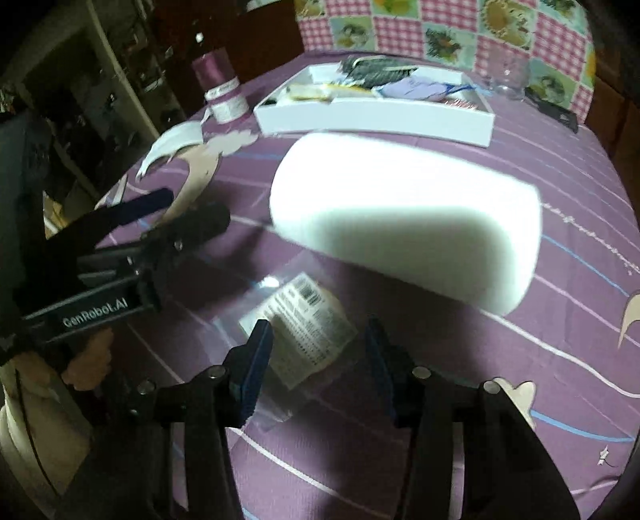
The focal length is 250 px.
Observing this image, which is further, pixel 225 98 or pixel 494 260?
pixel 225 98

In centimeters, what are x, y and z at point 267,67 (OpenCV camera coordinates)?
(-18.0, -70.3, 66.3)

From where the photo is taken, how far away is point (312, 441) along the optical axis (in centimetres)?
10.3

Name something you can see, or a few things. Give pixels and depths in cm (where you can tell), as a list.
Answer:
- printed label [298, 326]: 13.3 cm
- glass [506, 76]

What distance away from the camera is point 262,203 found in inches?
8.03

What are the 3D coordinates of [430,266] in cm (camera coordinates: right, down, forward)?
(5.3, 0.1, 10.6)

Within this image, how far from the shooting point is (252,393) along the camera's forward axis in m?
0.078

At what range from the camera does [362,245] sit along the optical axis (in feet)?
0.403

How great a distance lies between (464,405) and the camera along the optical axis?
0.061 m

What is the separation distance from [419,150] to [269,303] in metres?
0.126

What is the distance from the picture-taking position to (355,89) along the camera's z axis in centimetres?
22.1

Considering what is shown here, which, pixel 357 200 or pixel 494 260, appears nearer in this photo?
pixel 494 260

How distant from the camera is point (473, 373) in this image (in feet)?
0.341

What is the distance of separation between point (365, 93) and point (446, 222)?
22.4 cm

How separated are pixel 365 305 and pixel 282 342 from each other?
0.052 m

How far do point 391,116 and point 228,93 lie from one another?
241 mm

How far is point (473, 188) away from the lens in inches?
3.64

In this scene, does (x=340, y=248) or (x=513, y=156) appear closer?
(x=340, y=248)
